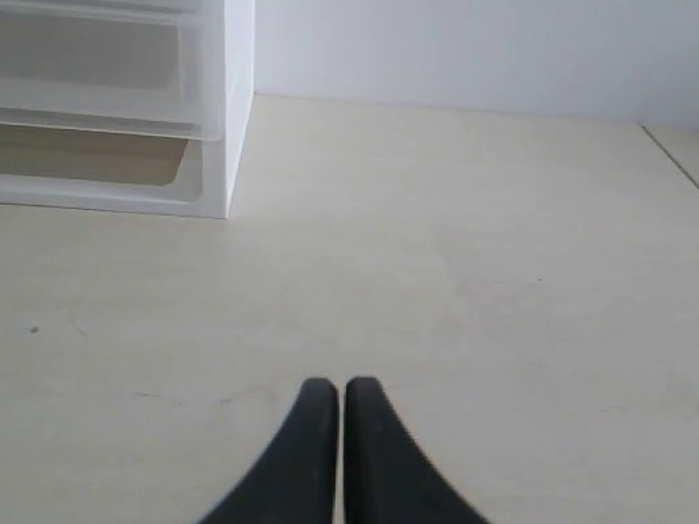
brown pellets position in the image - no brown pellets in view
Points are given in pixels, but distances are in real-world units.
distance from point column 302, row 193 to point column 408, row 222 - 8.5 centimeters
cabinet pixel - column 232, row 104
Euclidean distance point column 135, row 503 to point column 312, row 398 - 20.5 centimeters
